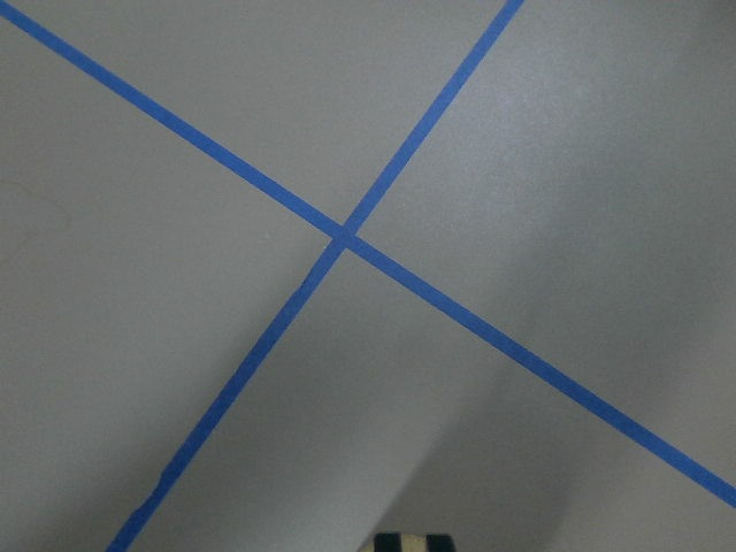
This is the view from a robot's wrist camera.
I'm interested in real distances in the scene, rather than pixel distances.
The distance separating pixel (x=572, y=380) and pixel (x=188, y=261) is roughly 0.25 metres.
The picture puts pixel (x=247, y=124) at a depth of 0.36 metres.
From where the picture was taken, pixel (x=197, y=167) is about 0.35 metres away.
